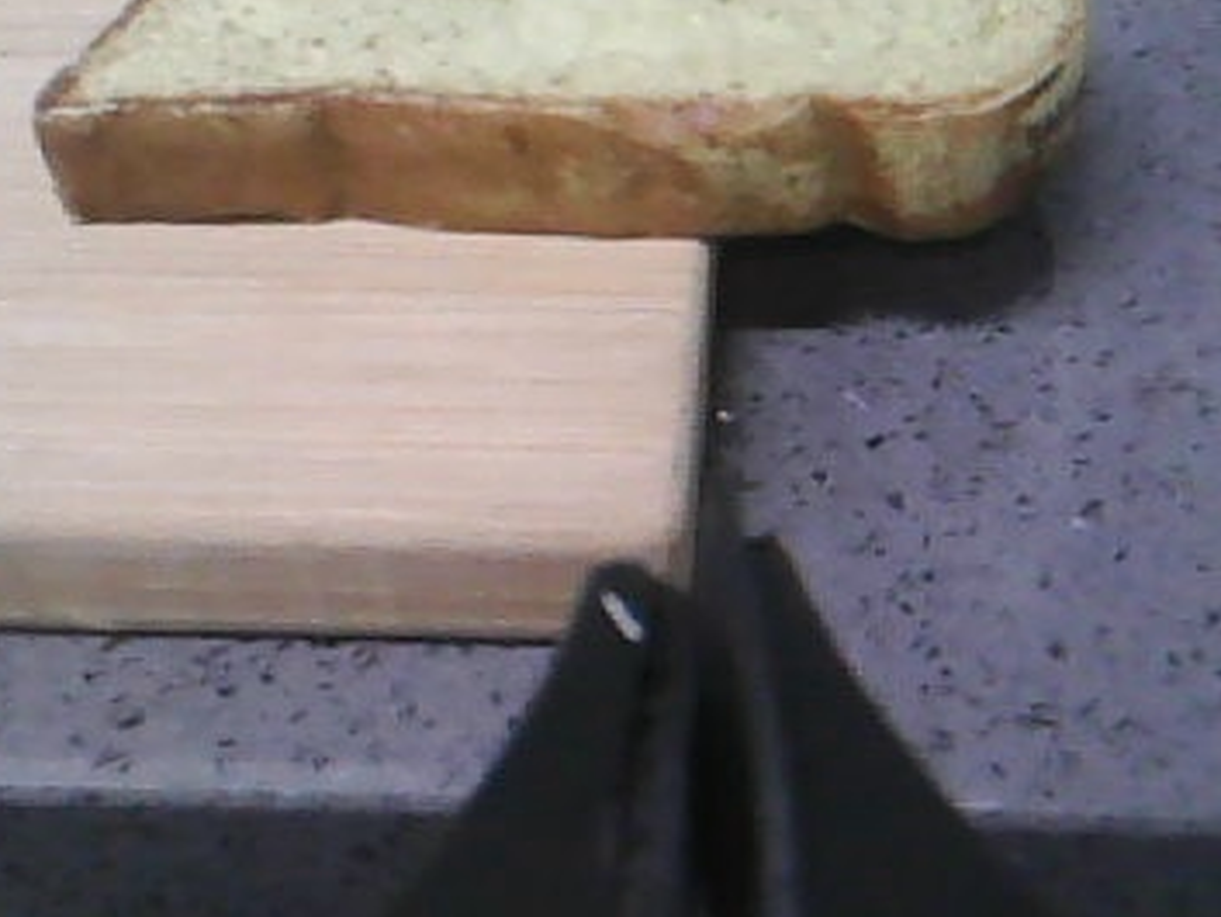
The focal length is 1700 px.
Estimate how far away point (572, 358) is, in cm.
20.9
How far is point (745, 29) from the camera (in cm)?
24.3
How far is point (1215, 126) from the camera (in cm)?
28.3
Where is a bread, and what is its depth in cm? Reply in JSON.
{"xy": [600, 22], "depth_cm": 24.5}
